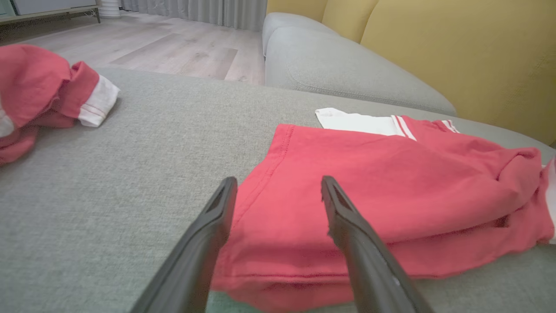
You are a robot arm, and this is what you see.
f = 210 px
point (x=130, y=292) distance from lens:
106 millimeters
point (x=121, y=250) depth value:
119 millimeters
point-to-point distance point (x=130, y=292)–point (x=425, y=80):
1060 millimeters
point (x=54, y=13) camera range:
1546 millimeters
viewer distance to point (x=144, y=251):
121 millimeters
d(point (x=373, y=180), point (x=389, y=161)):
25 millimeters
